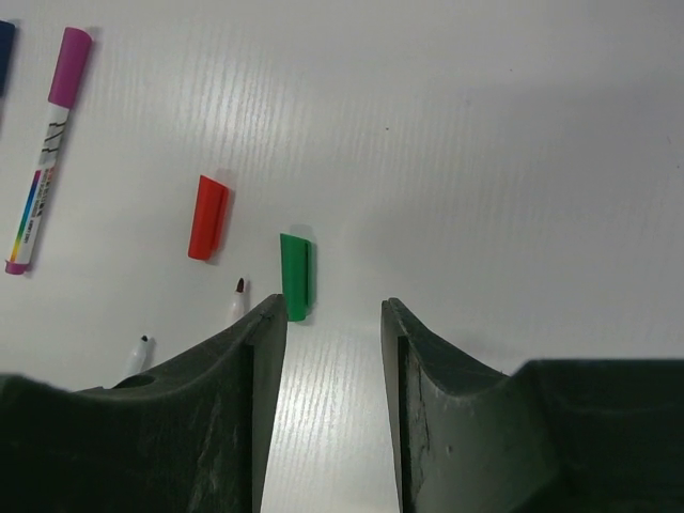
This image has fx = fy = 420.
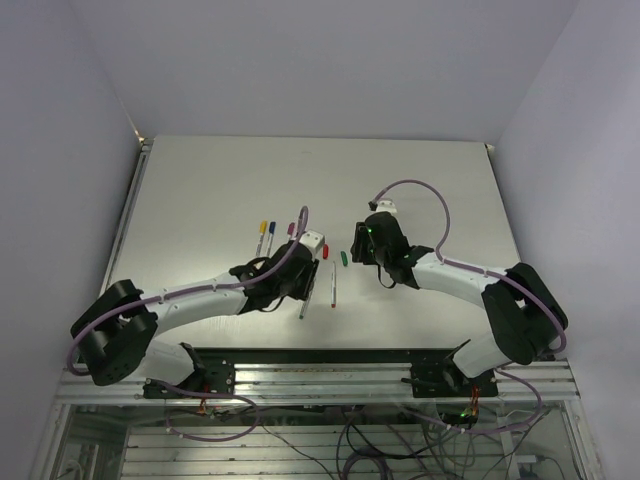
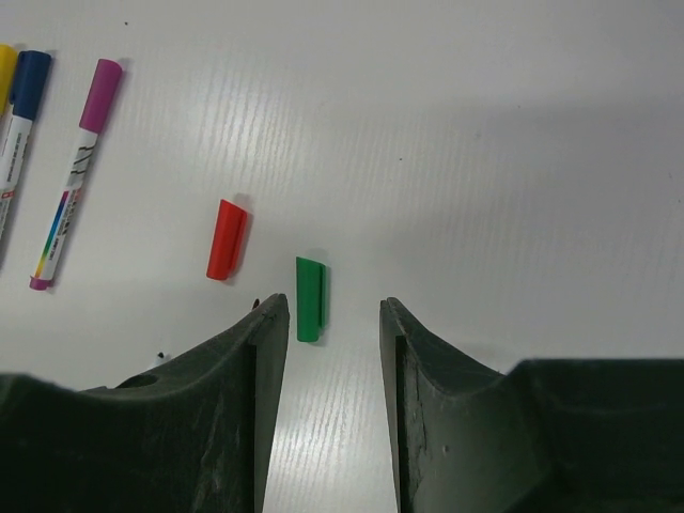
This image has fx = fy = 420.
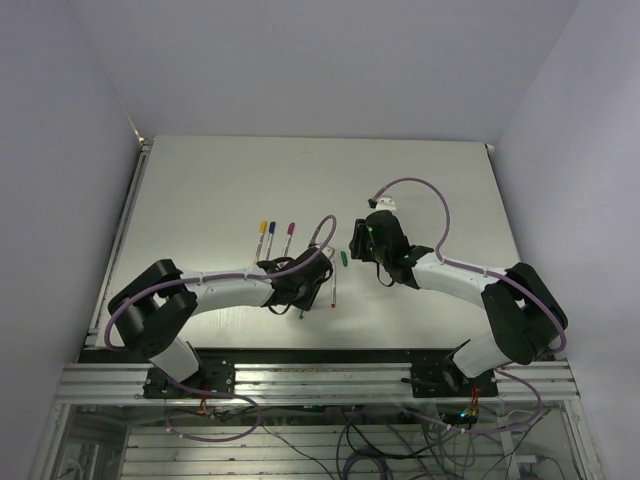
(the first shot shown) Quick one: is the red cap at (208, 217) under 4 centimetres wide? yes
